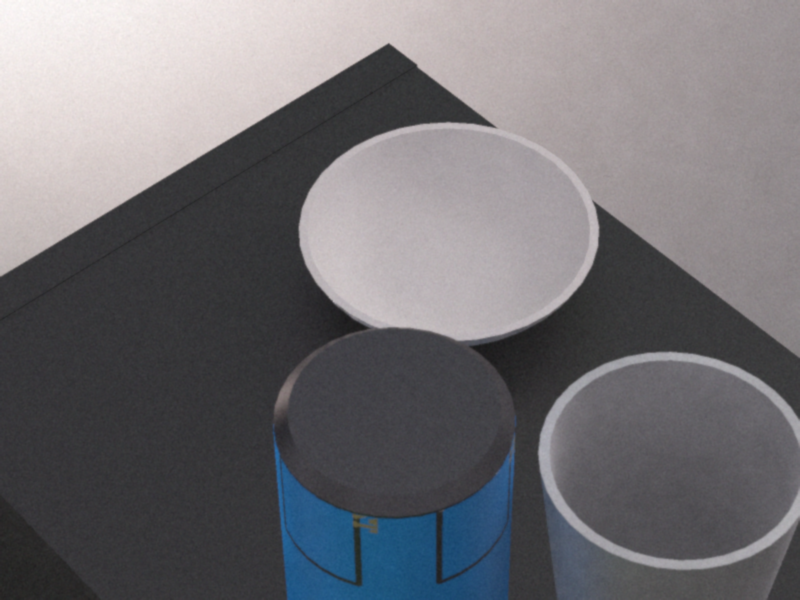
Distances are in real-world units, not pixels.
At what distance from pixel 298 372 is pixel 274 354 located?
6.45 inches

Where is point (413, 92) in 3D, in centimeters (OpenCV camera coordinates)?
(0.5, -8.0, 88.4)

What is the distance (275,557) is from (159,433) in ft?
0.215

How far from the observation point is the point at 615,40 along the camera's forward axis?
4.166 ft

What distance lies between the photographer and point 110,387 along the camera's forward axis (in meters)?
0.789

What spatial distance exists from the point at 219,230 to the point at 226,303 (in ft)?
0.117

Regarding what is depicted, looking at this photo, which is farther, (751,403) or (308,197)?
(308,197)

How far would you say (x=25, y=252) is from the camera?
149.8cm

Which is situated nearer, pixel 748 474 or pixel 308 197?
pixel 748 474

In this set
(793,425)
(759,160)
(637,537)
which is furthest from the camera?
(759,160)

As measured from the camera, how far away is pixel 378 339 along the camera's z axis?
2.104 ft

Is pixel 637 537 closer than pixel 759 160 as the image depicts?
Yes

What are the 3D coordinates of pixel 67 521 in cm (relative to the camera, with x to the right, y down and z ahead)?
(-10.8, 7.2, 75.1)

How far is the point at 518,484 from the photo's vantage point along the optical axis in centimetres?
75.9

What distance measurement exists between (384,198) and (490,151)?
42mm

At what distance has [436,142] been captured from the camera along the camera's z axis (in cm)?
83.9

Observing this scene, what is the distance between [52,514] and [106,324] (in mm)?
83

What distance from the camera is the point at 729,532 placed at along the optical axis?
0.696 m

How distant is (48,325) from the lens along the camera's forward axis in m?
0.808

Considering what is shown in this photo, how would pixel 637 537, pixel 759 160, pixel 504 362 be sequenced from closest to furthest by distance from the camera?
pixel 637 537
pixel 504 362
pixel 759 160

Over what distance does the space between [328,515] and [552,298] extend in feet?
0.666

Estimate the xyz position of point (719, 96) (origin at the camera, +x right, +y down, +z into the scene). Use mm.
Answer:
(178, -114, 1287)

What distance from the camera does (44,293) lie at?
32.18 inches
